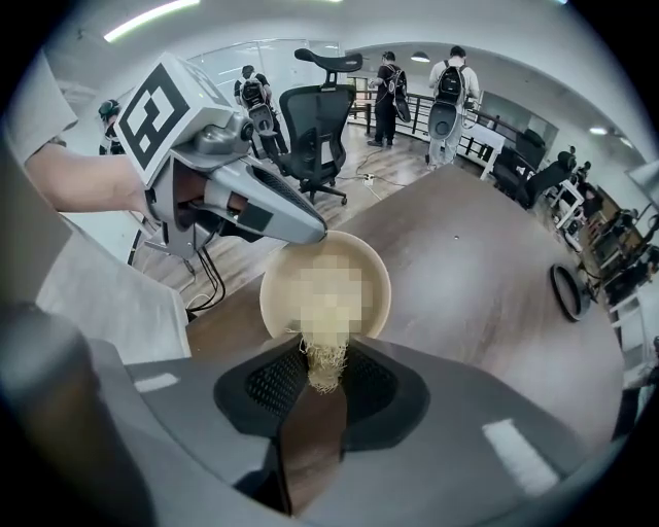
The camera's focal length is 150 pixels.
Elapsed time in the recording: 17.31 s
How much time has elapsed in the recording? The elapsed time is 17.31 seconds.
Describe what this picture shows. A fisheye view from a gripper shows pale, stringy material between its dark jaws by a bowl on a brown table, with a second gripper device on the left and people and chairs in the background.
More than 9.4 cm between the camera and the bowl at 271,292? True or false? true
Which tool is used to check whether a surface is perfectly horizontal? A spirit level
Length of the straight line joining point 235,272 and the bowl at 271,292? approximately 118.9 cm
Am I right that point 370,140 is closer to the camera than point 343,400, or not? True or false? false
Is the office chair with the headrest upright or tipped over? Upright
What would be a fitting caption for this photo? A gripper reaches toward a round bowl on a wooden table while people with backpacks stand in the room behind.
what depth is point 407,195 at approximately 29.2 cm
